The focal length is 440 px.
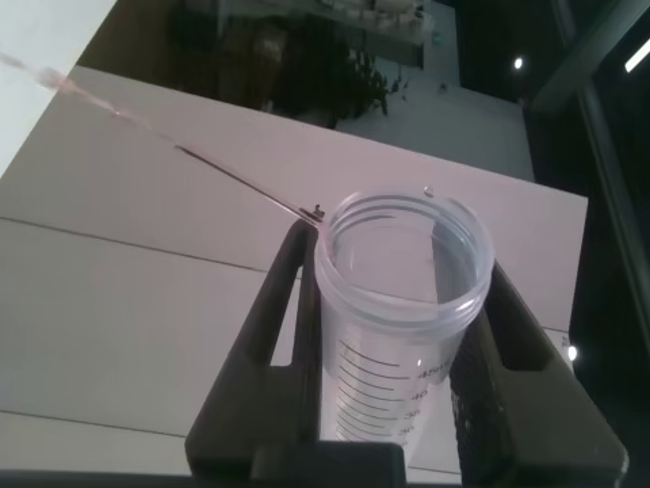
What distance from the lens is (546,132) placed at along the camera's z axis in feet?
15.870

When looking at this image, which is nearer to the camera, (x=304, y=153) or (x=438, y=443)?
(x=438, y=443)

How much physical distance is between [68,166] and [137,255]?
0.275 meters

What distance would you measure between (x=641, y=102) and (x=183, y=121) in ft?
15.655

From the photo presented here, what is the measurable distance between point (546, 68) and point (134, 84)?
16.251 ft

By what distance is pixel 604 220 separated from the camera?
13.016ft

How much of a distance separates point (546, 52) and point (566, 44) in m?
0.302

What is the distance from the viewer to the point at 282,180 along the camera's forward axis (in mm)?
1155

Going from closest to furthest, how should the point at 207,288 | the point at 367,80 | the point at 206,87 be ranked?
1. the point at 207,288
2. the point at 206,87
3. the point at 367,80

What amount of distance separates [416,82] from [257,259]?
424.0 cm

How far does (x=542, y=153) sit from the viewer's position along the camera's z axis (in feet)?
15.382

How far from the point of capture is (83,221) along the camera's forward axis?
103.6cm

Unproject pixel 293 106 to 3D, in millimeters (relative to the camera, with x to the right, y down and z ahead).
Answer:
(-295, -1296, 4172)

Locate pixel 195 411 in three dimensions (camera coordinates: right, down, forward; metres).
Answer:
(-0.266, 0.345, 0.912)

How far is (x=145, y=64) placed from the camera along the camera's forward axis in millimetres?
2701

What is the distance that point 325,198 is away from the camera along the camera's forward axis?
116.6cm

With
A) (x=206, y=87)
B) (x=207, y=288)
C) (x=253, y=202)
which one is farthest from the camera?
(x=206, y=87)

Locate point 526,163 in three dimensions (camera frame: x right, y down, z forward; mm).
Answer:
(2193, -877, 4689)

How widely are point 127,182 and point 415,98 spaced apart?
4.105 m

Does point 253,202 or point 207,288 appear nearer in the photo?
point 207,288

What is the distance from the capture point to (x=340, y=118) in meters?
4.301

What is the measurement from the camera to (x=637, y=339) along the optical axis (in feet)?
11.463
